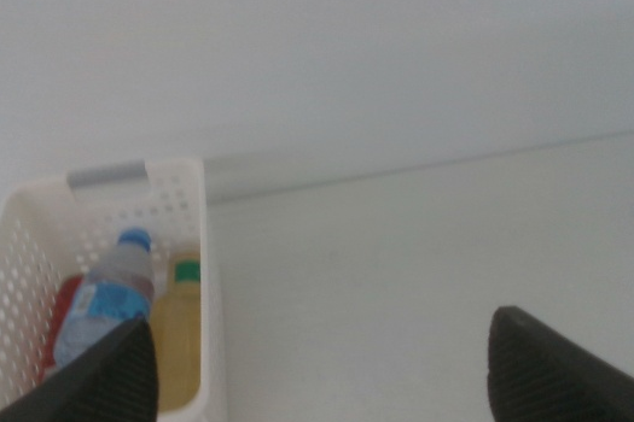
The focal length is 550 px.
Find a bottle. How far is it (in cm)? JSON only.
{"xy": [115, 293], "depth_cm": 45.3}
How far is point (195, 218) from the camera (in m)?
0.564
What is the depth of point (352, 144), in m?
0.648
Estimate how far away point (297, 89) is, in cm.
58.1
